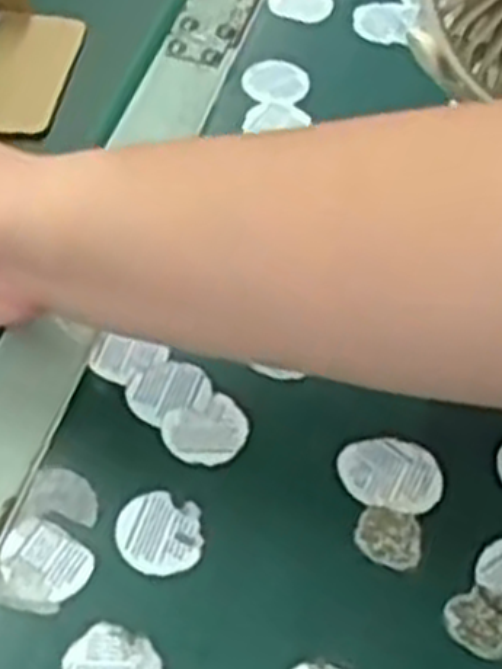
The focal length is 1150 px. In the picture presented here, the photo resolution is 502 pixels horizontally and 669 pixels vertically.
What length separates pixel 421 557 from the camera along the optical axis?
437 millimetres

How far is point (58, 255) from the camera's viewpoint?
0.40 metres

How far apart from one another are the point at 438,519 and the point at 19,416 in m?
0.17

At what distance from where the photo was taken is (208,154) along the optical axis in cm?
38.1

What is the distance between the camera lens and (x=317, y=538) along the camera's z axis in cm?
44.0

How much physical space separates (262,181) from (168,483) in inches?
5.38

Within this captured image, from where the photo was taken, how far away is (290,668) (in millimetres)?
412

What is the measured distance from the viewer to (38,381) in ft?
1.54

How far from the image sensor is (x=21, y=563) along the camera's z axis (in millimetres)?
425

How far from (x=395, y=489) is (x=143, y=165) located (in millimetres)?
162

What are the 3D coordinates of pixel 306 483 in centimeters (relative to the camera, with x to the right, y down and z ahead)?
(2.1, 5.7, 45.2)

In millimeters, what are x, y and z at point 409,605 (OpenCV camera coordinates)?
(57, 97, 428)

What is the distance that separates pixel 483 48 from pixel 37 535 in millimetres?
267

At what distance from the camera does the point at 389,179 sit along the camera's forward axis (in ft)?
1.18

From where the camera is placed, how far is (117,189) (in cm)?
38.1

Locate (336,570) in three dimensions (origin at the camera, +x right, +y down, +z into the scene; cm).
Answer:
(3.1, 8.7, 43.4)
